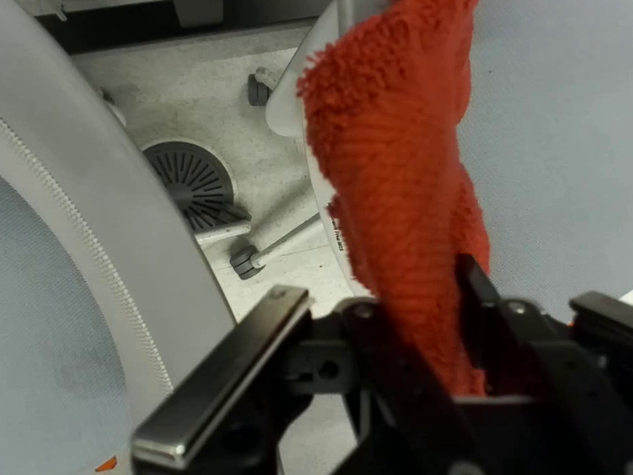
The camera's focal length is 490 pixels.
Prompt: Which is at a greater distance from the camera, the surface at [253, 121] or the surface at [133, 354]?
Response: the surface at [253, 121]

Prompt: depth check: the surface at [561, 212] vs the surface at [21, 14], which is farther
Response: the surface at [561, 212]

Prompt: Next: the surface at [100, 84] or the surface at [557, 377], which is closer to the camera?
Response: the surface at [557, 377]

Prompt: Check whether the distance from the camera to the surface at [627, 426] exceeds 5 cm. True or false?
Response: true

